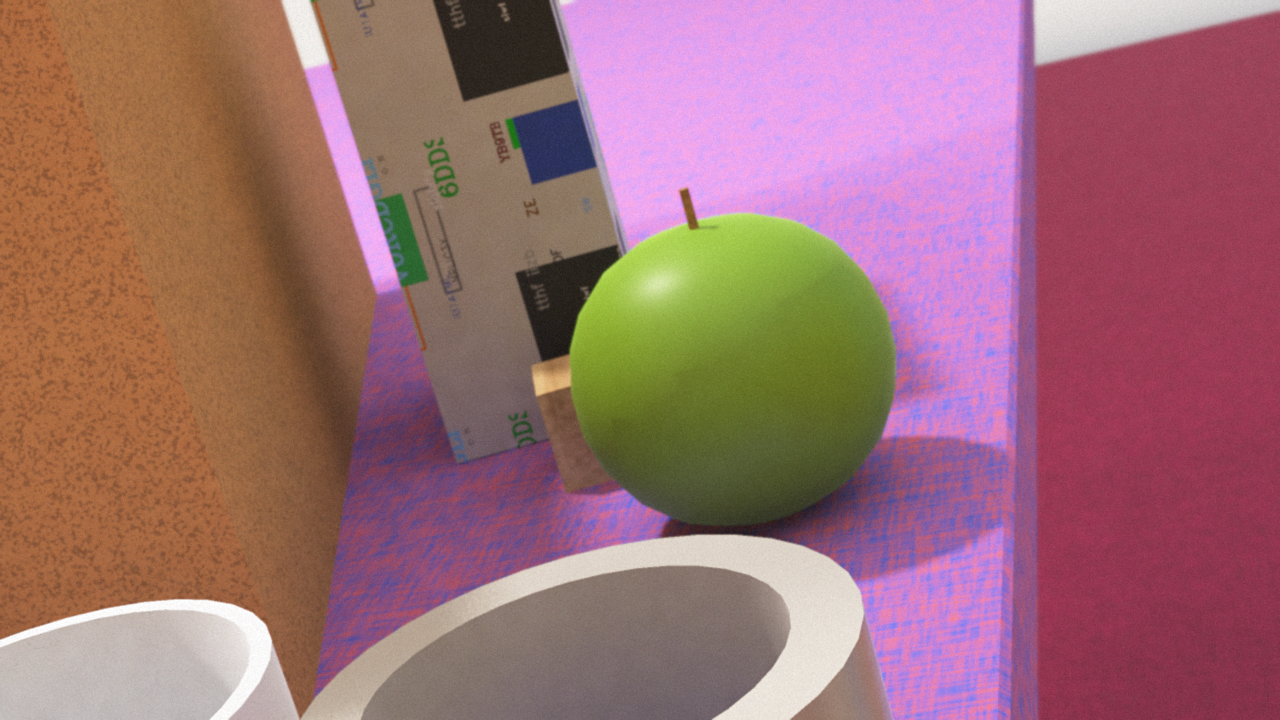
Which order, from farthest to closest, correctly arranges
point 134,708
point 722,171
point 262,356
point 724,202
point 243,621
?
point 722,171
point 724,202
point 262,356
point 134,708
point 243,621

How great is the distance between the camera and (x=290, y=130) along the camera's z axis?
0.731m

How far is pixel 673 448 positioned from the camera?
481mm

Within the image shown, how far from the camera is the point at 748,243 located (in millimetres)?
488

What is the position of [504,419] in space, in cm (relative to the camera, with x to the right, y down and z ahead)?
(-4.0, 1.8, 61.4)

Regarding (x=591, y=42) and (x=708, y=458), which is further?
(x=591, y=42)

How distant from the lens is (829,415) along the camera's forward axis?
0.481 metres

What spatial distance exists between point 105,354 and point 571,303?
190mm

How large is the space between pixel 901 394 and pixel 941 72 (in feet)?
1.387

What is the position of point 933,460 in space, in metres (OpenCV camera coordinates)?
(0.074, 0.025, 0.522)

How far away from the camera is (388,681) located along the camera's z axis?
367 millimetres

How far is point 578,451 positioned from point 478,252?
7.1 cm

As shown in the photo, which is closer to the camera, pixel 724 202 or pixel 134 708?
pixel 134 708

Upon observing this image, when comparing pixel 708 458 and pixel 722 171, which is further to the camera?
pixel 722 171

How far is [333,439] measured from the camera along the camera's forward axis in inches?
24.75

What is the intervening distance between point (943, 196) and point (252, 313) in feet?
0.987

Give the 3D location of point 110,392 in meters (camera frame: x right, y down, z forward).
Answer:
(-0.114, 0.007, 0.444)

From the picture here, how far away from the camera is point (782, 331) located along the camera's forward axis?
1.559 ft

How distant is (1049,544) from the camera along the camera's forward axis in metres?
2.430

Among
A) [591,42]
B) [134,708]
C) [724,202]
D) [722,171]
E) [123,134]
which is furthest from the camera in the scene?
[591,42]

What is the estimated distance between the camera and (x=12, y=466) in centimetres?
44.6

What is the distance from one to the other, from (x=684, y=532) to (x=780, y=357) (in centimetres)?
6.8

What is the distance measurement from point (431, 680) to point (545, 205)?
0.243m
